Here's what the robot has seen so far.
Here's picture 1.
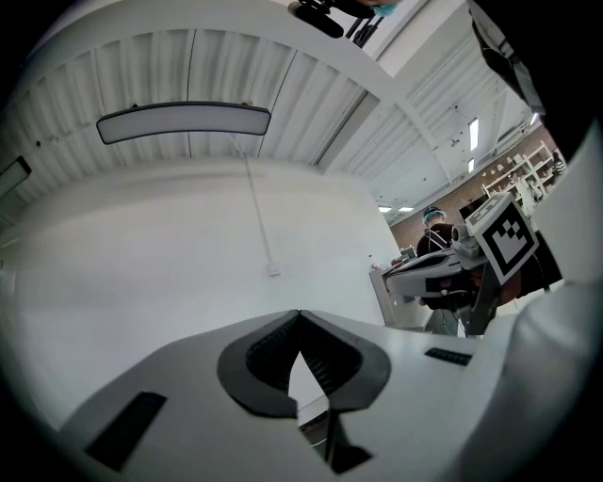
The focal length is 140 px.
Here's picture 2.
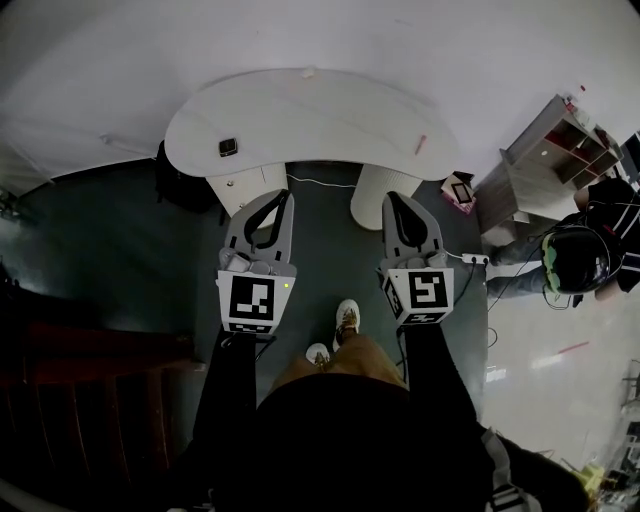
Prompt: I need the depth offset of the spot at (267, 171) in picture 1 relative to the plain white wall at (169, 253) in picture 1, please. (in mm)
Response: 628 millimeters

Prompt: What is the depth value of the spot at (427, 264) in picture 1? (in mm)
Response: 160 millimeters

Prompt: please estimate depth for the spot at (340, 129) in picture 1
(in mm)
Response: 1382 millimeters

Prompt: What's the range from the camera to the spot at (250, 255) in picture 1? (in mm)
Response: 989 millimeters

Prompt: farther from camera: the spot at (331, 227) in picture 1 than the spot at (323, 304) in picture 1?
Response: yes

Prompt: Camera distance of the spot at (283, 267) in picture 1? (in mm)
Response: 1058 millimeters

